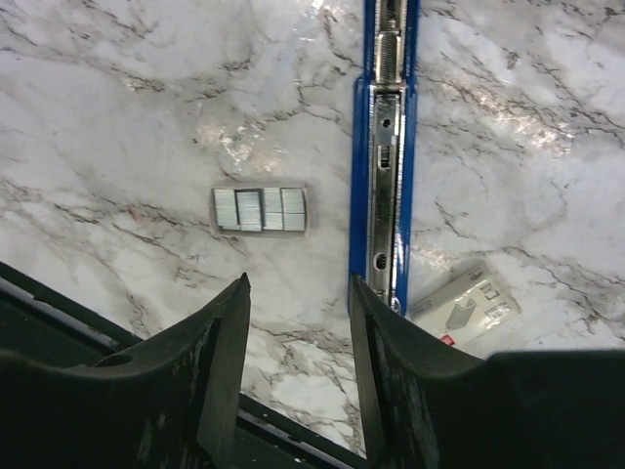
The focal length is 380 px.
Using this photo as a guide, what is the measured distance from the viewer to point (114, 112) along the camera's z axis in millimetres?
221

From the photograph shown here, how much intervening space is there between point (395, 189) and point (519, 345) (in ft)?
0.461

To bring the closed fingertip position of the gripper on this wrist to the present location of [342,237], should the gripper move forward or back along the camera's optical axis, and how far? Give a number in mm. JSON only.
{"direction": "forward", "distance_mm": 82}

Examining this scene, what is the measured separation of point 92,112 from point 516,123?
0.774ft

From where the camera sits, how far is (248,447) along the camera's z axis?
1.027ft

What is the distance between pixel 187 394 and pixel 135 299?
0.724 ft

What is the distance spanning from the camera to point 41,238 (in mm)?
262

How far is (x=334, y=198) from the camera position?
0.732 feet

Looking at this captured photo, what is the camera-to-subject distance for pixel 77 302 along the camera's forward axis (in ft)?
0.915

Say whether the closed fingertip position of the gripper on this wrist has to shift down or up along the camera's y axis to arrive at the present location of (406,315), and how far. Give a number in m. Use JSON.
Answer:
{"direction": "down", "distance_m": 0.029}

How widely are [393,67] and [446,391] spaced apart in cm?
15.9

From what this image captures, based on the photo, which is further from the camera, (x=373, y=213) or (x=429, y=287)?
(x=429, y=287)

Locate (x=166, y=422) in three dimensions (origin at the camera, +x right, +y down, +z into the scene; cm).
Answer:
(-2.5, 3.2, 6.5)

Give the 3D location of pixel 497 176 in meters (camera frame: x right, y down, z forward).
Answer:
(0.098, -0.032, 0.206)

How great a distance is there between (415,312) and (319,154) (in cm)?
11.1

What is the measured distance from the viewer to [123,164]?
233 mm

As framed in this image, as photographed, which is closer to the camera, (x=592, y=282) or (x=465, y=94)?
(x=465, y=94)

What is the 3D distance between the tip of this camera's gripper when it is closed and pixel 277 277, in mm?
100

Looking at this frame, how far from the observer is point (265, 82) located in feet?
0.669

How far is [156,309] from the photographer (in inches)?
10.68

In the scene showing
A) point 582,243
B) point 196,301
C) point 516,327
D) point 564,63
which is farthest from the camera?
point 196,301

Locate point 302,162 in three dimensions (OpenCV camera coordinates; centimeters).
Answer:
(-0.7, -4.2, 21.7)

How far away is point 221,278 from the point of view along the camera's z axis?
25.4 cm

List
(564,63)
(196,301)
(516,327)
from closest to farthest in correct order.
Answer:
(564,63) < (516,327) < (196,301)

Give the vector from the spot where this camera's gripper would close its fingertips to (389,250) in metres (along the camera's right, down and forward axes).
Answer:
(0.045, -0.012, 0.053)

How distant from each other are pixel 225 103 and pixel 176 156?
0.045 meters
